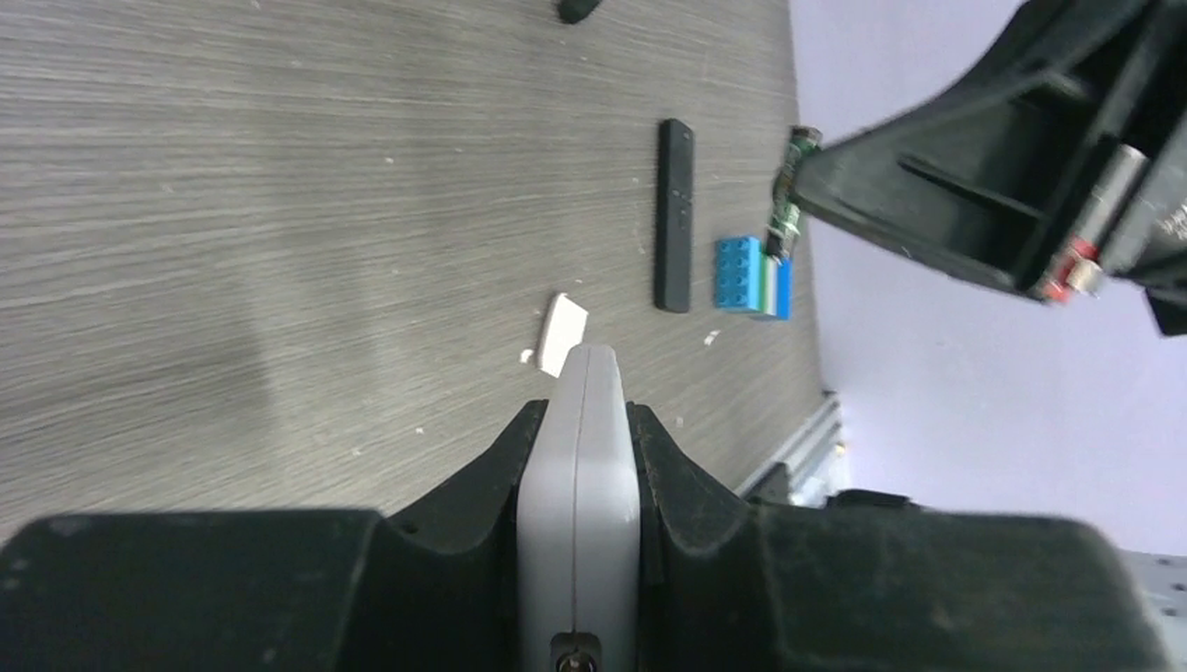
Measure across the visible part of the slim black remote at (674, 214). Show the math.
True span ≈ 15.0 cm
Opposite edges: (672, 311), (676, 120)
Span in pixels = √((676 - 672)² + (311 - 120)²) = 191 px
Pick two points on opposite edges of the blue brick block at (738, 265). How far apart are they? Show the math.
True span ≈ 6.5 cm
Opposite edges: (737, 311), (740, 239)
Span in pixels = √((740 - 737)² + (311 - 239)²) = 72 px
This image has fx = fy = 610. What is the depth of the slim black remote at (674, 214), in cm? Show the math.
Distance = focal length · true span / span in pixels = 610 · 15.0 / 191 = 47.9 cm
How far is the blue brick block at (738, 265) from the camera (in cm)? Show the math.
Distance = focal length · true span / span in pixels = 610 · 6.5 / 72 = 55.1 cm
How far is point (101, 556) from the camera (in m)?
0.033
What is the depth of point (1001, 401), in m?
0.700
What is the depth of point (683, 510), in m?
0.079
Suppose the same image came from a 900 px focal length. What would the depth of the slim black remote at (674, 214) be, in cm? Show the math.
Distance = focal length · true span / span in pixels = 900 · 15.0 / 191 = 70.7 cm
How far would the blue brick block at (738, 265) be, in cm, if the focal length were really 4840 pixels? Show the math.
Distance = focal length · true span / span in pixels = 4840 · 6.5 / 72 = 436.9 cm
